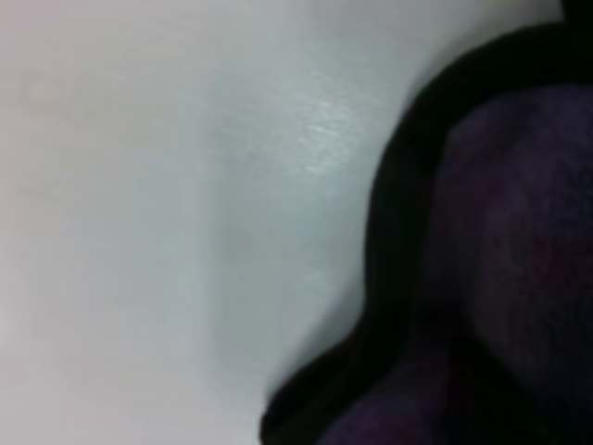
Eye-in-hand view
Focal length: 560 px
From where the picture was taken, pixel x=386, y=38 is about 4.3 in away.
From where the picture was taken, pixel x=578, y=374 is about 4.3 in away.
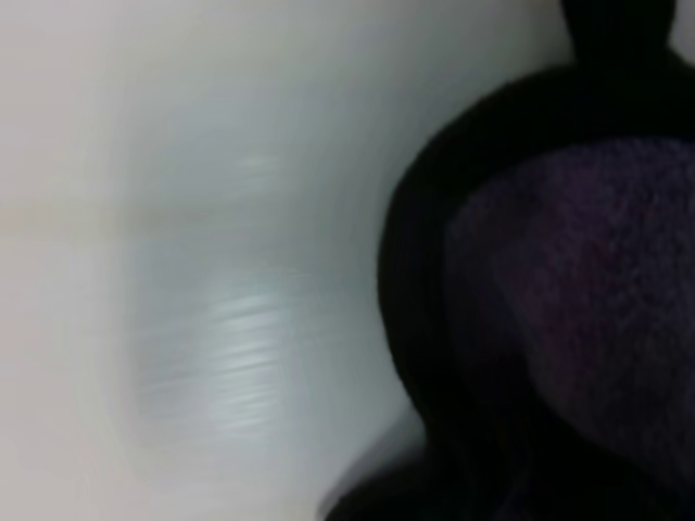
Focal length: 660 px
From where the picture was taken, pixel x=446, y=32 is about 3.9 in away.
From where the picture was taken, pixel x=45, y=370 is about 4.3 in away.
